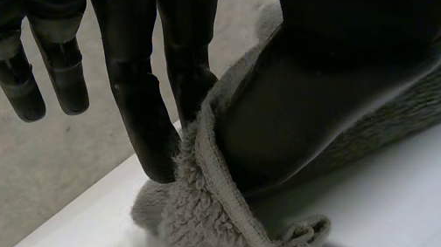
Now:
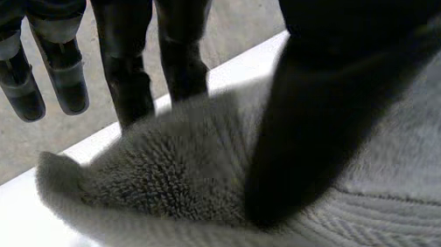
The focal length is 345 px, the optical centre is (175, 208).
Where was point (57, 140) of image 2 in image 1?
[54, 200]
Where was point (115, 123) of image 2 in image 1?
[107, 174]
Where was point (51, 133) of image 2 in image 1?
[48, 196]
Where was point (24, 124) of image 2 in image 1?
[24, 191]
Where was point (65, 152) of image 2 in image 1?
[63, 210]
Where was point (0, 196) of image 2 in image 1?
out of view
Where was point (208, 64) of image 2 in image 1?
hidden
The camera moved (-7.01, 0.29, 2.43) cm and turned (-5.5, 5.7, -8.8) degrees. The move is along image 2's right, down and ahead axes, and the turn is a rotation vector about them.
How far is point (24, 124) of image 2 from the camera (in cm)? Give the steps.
In image 1: (24, 191)
Lens distortion: small
With the camera's turn undone = (24, 191) rotated by (5.5, -5.7, 8.8) degrees = (-14, 129)
Parallax in x = -14 - 24 = -38 px
Pixels from centre = -14 - 175 = -189 px
Depth = (focal length × move right - pixels from centre × move ahead) / parallax = (345 × (-7.01) - (-189) × 2.43) / (-38) = (-2418.45 - (-459.27)) / (-38) = -1959.18 / (-38) = 51.6 cm
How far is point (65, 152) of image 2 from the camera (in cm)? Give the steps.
In image 1: (63, 210)
Lens distortion: small
With the camera's turn undone = (63, 210) rotated by (5.5, -5.7, 8.8) degrees = (27, 156)
Parallax in x = 27 - 65 = -38 px
Pixels from centre = 27 - 175 = -148 px
Depth = (focal length × move right - pixels from centre × move ahead) / parallax = (345 × (-7.01) - (-148) × 2.43) / (-38) = (-2418.45 - (-359.64)) / (-38) = -2058.81 / (-38) = 54.2 cm
